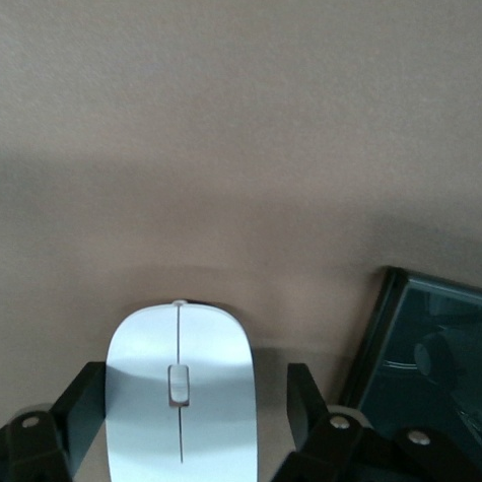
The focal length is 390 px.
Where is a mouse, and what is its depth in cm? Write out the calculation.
Location: (181, 396)
Opposite edges: (106, 392), (255, 392)
Span in pixels = 255 - 106 = 149 px
Actual span: about 5.4 cm
Distance from the camera = focal length * actual span / span in pixels = 390 * 5.4 / 149 = 14.1 cm
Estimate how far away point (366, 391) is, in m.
0.15
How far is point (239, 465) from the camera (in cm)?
14.3
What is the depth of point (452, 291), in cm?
14.4
